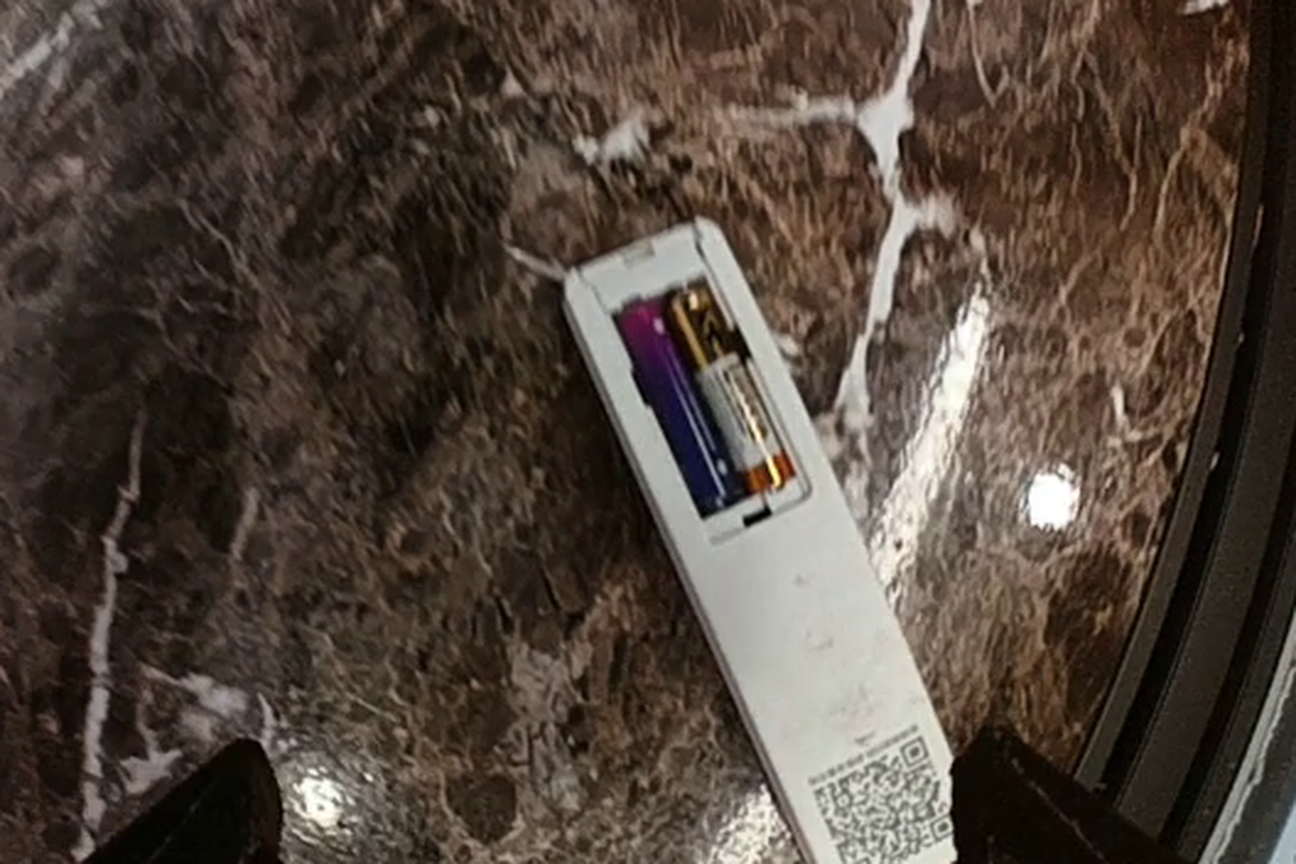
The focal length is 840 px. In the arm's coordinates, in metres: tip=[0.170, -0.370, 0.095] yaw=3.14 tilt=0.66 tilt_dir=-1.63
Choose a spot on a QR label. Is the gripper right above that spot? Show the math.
QR label: at (884, 806)
Going straight down, the gripper lands at: (602, 688)
Error right in the picture: about 0.056 m
Error up in the picture: about -0.026 m
Picture right, in the arm's axes = (cos(yaw), sin(yaw)) = (cos(3.14), sin(3.14)) = (-1.000, 0.002)
Picture up, in the arm's axes = (-sin(yaw), cos(yaw)) = (-0.002, -1.000)
Move = error right * picture right + error up * picture up = 0.056 * (-1.000, 0.002) + (-0.026) * (-0.002, -1.000) = (-0.056, 0.026) m
New position = tip + move = (0.170, -0.370) + (-0.056, 0.026) = (0.114, -0.344) m
Length of the move = sqrt((-0.056)^2 + 0.026^2) = 0.062 m
Lined up (within 0.02 m)? 0.062 >= 0.02, so no
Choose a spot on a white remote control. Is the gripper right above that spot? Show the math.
White remote control: at (715, 428)
Going straight down, the gripper lands at: (602, 688)
Error right in the picture: about 0.022 m
Error up in the picture: about 0.054 m
Picture right, in the arm's axes = (cos(yaw), sin(yaw)) = (cos(3.14), sin(3.14)) = (-1.000, 0.002)
Picture up, in the arm's axes = (-sin(yaw), cos(yaw)) = (-0.002, -1.000)
Move = error right * picture right + error up * picture up = 0.022 * (-1.000, 0.002) + 0.054 * (-0.002, -1.000) = (-0.022, -0.054) m
New position = tip + move = (0.170, -0.370) + (-0.022, -0.054) = (0.148, -0.424) m
Length of the move = sqrt((-0.022)^2 + (-0.054)^2) = 0.058 m
Lined up (within 0.02 m)? 0.058 >= 0.02, so no
